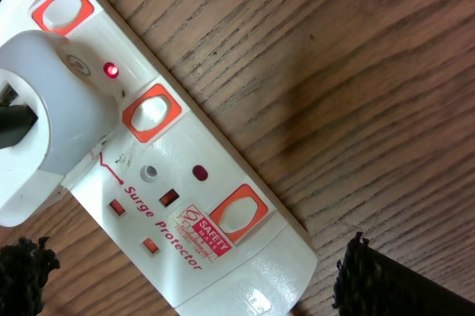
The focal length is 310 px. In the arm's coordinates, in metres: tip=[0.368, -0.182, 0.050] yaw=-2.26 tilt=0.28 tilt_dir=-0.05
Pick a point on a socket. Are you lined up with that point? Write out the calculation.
Socket: pixel (179, 202)
Spot straight below the gripper: (208, 213)
Gap right in the picture: about -0.012 m
Gap up in the picture: about 0.003 m
Picture right, in the arm's axes = (cos(yaw), sin(yaw)) = (cos(-2.26), sin(-2.26)) = (-0.636, -0.772)
Picture up, in the arm's axes = (-sin(yaw), cos(yaw)) = (0.772, -0.636)
Move = gap right * picture right + gap up * picture up = -0.012 * (-0.636, -0.772) + 0.003 * (0.772, -0.636) = (0.010, 0.007) m
Target = tip + move = (0.368, -0.182) + (0.010, 0.007) = (0.378, -0.175) m
Distance to move = sqrt(0.010^2 + 0.007^2) = 0.012 m
Lined up (within 0.02 m)? 0.012 < 0.02, so yes
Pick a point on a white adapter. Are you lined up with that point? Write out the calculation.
White adapter: pixel (24, 146)
Spot straight below the gripper: (208, 213)
Gap right in the picture: about -0.054 m
Gap up in the picture: about 0.033 m
Picture right, in the arm's axes = (cos(yaw), sin(yaw)) = (cos(-2.26), sin(-2.26)) = (-0.636, -0.772)
Picture up, in the arm's axes = (-sin(yaw), cos(yaw)) = (0.772, -0.636)
Move = gap right * picture right + gap up * picture up = -0.054 * (-0.636, -0.772) + 0.033 * (0.772, -0.636) = (0.060, 0.021) m
Target = tip + move = (0.368, -0.182) + (0.060, 0.021) = (0.428, -0.161) m
Distance to move = sqrt(0.060^2 + 0.021^2) = 0.064 m
Lined up (within 0.02 m)? 0.064 >= 0.02, so no
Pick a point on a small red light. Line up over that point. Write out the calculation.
Small red light: pixel (112, 70)
Spot straight below the gripper: (208, 213)
Gap right in the picture: about -0.039 m
Gap up in the picture: about 0.057 m
Picture right, in the arm's axes = (cos(yaw), sin(yaw)) = (cos(-2.26), sin(-2.26)) = (-0.636, -0.772)
Picture up, in the arm's axes = (-sin(yaw), cos(yaw)) = (0.772, -0.636)
Move = gap right * picture right + gap up * picture up = -0.039 * (-0.636, -0.772) + 0.057 * (0.772, -0.636) = (0.069, -0.006) m
Target = tip + move = (0.368, -0.182) + (0.069, -0.006) = (0.437, -0.188) m
Distance to move = sqrt(0.069^2 + (-0.006)^2) = 0.069 m
Lined up already (within 0.02 m)? 0.069 >= 0.02, so no
